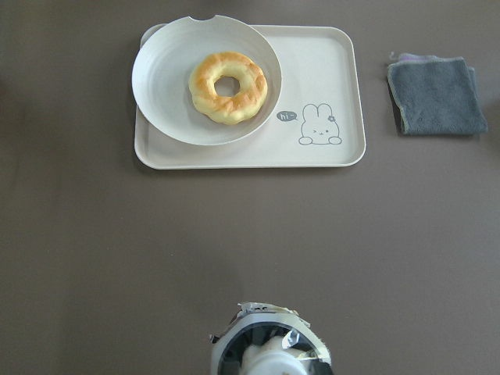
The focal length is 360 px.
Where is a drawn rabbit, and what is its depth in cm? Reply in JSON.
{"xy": [320, 128], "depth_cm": 50.6}
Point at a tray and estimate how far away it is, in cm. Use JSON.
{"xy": [320, 101], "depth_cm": 51.7}
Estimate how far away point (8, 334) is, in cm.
40.7
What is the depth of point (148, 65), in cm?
49.2
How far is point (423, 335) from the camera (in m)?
0.44
